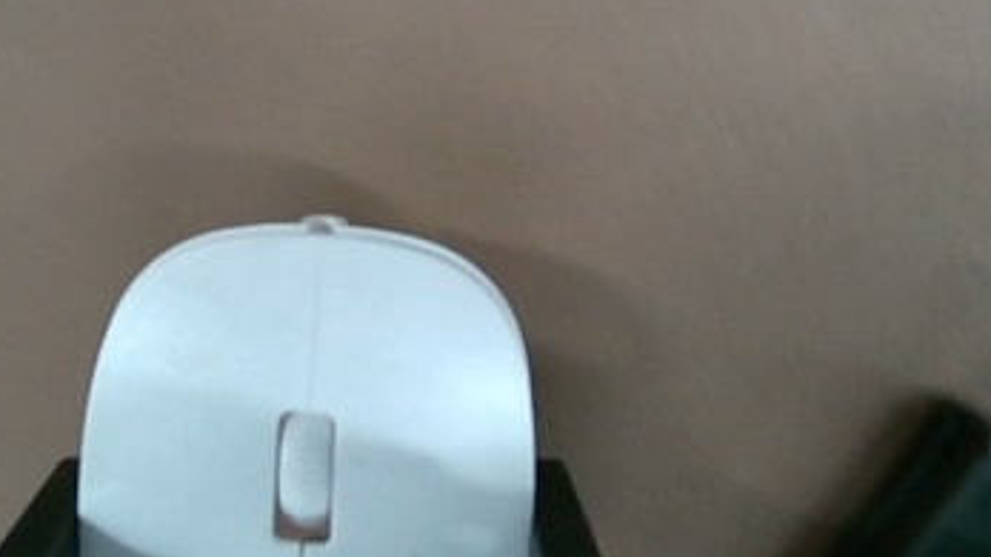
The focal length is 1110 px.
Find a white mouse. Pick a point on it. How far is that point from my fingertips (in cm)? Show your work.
Where the fingertips would meet: at (311, 556), depth ≈ 16.4 cm
White mouse: at (309, 452), depth ≈ 13.1 cm
Ahead = object depth - fingertip depth = 13.1 - 16.4 = -3.3 cm
Right of the fingertips ≈ 0.2 cm
Down from the fingertips ≈ -2.5 cm
Straight-line distance = √(ahead² + right² + down²) = √((-3.3)² + 0.2² + (-2.5)²) = 4.1 cm
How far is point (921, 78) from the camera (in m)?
0.15
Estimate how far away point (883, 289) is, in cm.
16.1
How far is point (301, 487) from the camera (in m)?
0.13
